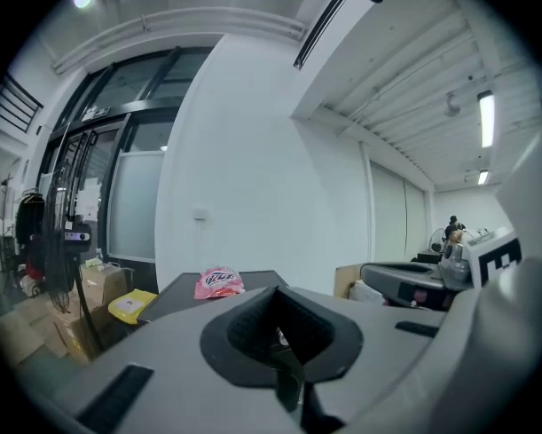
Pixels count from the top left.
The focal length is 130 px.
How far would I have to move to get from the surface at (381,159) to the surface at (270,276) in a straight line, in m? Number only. 2.53
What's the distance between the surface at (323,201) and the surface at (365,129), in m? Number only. 1.44
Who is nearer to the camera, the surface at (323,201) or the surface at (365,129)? surface at (323,201)
